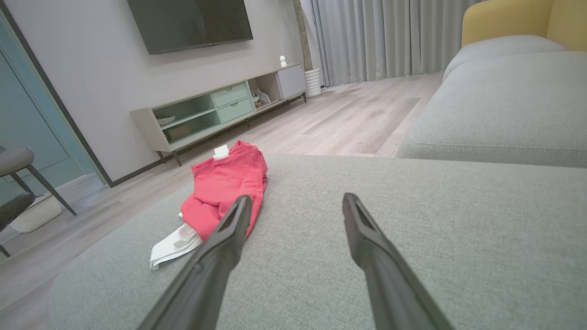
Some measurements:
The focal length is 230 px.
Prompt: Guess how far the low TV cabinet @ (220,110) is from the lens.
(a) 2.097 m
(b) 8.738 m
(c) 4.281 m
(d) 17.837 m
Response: (a)

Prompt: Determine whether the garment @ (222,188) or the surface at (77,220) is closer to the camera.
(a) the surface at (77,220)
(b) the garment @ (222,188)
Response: (b)

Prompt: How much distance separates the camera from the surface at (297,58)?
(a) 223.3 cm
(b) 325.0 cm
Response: (b)

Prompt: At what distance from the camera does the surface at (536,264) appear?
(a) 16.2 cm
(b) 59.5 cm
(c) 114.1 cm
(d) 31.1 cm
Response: (a)

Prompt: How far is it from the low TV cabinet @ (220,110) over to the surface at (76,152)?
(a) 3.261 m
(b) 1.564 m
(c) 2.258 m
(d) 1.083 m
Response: (b)

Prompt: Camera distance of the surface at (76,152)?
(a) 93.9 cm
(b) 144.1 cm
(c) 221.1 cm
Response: (c)

